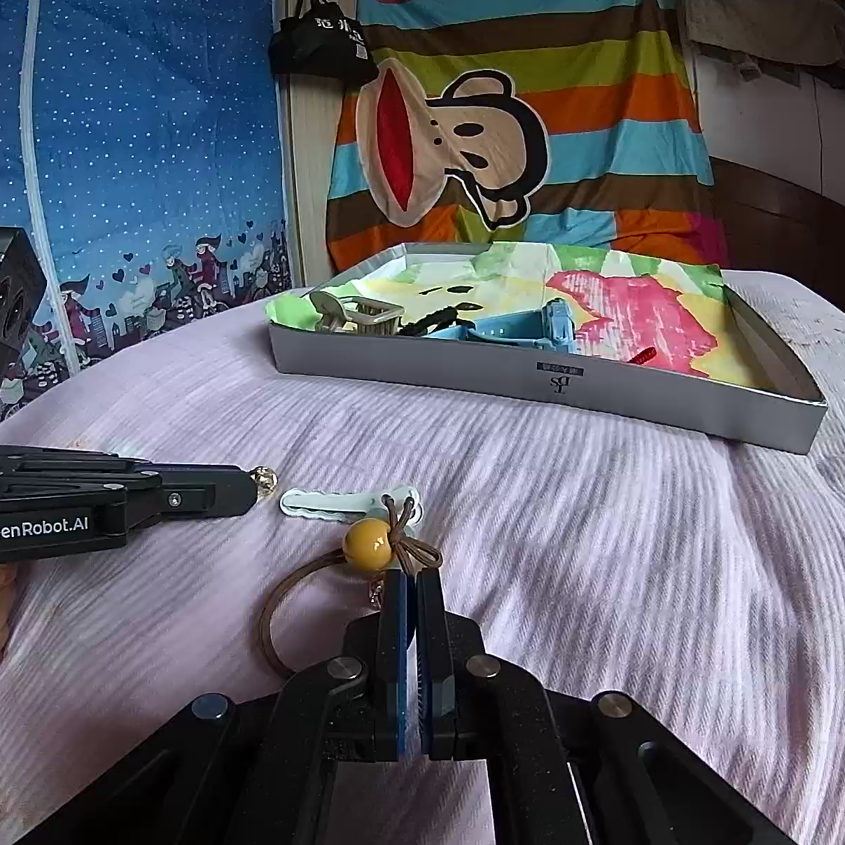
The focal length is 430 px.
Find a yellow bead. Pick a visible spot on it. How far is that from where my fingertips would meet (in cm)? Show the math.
Where the fingertips would meet: pixel (404, 591), depth ≈ 12.9 cm
Yellow bead: pixel (365, 542), depth ≈ 14.1 cm
Forward = object depth - fingertip depth = 14.1 - 12.9 = 1.2 cm
Right of the fingertips ≈ -1.3 cm
Down from the fingertips ≈ -1.4 cm
Total distance = sqrt(forward^2 + right^2 + down^2) = sqrt(1.2^2 + (-1.3)^2 + (-1.4)^2) = 2.3 cm
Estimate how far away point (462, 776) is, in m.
0.089
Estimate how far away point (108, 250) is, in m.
0.654
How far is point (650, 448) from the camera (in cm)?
16.7
